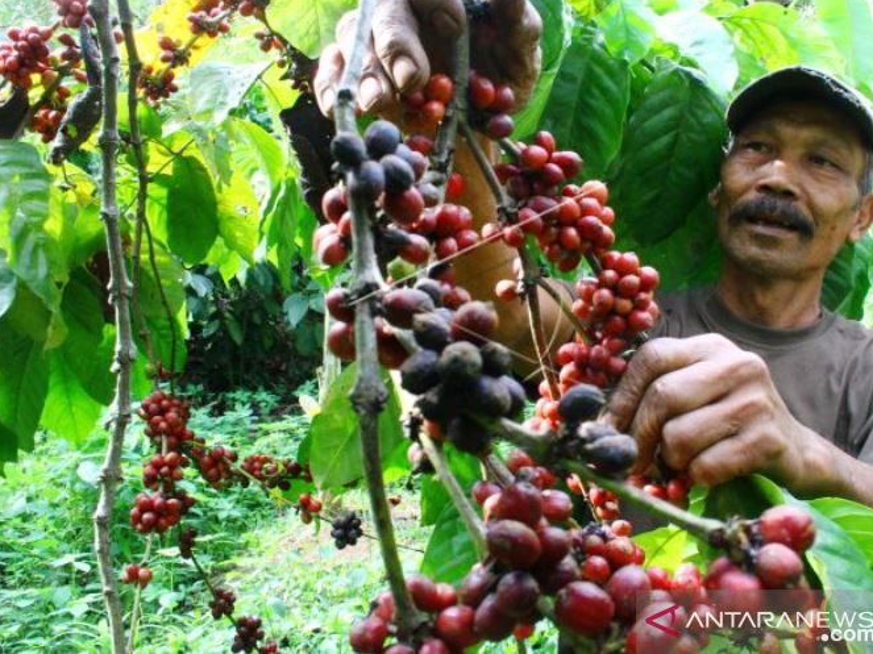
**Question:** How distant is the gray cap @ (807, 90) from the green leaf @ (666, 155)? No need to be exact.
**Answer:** Approximately 24 cm.

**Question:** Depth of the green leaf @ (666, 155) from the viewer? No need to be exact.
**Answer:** Maybe 142 cm.

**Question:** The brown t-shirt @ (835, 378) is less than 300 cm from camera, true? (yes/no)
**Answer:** yes

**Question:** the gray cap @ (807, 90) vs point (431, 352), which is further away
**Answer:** The gray cap @ (807, 90) is deeper.

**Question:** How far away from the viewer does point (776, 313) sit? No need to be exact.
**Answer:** Close to 165 cm.

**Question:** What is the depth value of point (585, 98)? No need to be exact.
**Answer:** Point (585, 98) sits about 136 cm away.

